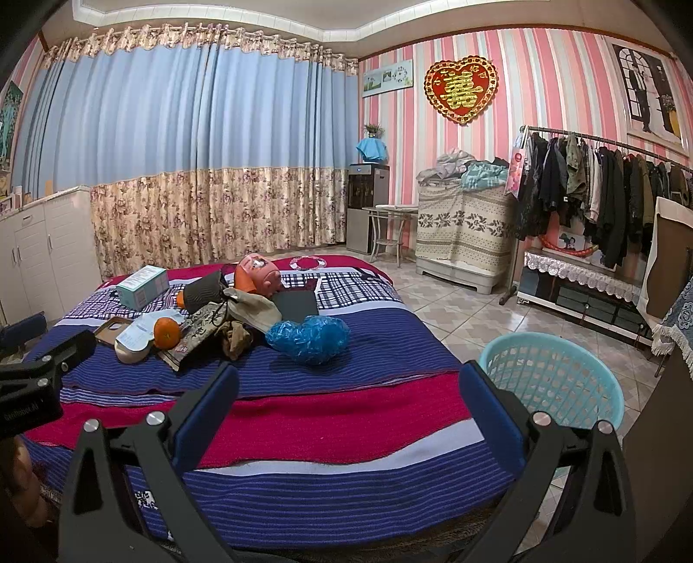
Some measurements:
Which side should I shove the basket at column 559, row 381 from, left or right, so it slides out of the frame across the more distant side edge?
right

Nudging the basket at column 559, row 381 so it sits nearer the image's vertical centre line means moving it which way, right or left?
left

